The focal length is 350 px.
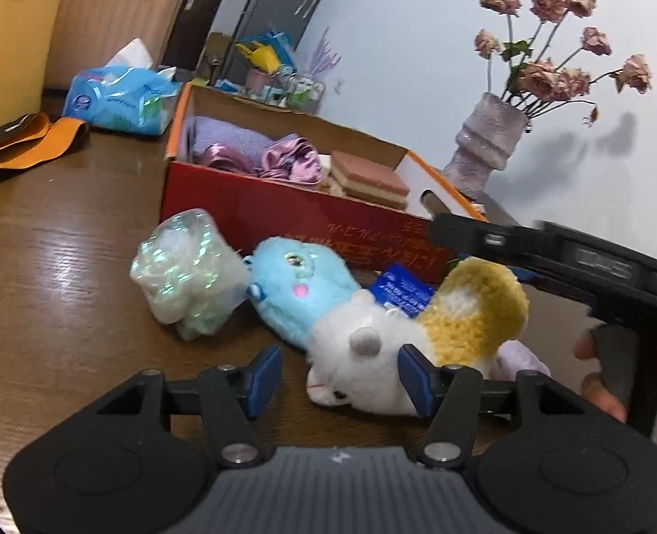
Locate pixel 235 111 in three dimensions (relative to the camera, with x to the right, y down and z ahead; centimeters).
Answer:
(-11.3, -18.6, 37.8)

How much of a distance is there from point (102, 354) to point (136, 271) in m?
0.05

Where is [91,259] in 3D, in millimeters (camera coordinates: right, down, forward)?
(-156, -5, 190)

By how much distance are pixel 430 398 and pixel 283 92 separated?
7.210ft

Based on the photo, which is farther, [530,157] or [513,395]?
[530,157]

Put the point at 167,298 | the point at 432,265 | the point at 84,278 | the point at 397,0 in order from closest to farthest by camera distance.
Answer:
the point at 167,298 < the point at 84,278 < the point at 432,265 < the point at 397,0

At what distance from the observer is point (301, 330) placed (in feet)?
0.65

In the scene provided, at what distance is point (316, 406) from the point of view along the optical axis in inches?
7.22

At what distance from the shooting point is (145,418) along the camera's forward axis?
68 millimetres

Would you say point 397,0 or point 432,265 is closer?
point 432,265

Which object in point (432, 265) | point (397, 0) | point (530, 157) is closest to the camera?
point (432, 265)

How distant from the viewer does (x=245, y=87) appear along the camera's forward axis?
257.0 cm

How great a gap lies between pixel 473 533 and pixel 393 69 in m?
1.69

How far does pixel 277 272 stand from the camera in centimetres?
20.7

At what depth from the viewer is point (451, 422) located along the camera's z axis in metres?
0.07

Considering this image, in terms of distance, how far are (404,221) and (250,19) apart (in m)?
2.96

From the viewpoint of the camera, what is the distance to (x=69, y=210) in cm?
21.0

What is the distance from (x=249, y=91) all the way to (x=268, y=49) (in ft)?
1.26

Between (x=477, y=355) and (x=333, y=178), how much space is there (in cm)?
32.2

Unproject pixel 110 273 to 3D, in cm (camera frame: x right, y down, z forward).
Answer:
(-13.9, 0.4, 19.0)

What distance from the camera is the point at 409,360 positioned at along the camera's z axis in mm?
125

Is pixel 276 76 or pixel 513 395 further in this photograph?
pixel 276 76

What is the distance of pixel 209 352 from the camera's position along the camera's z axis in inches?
7.20
